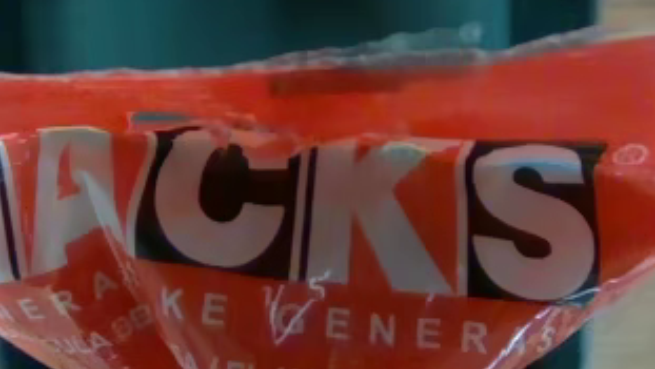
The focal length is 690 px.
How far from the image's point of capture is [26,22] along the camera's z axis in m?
0.264

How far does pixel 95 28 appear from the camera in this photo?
27.2cm

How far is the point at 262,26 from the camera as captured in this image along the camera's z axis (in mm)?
277

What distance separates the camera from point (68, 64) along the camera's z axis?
0.271m

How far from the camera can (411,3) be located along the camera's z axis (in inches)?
11.04

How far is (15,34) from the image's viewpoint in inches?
10.00

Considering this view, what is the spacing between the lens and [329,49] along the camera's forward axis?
280 millimetres

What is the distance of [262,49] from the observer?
27.7cm
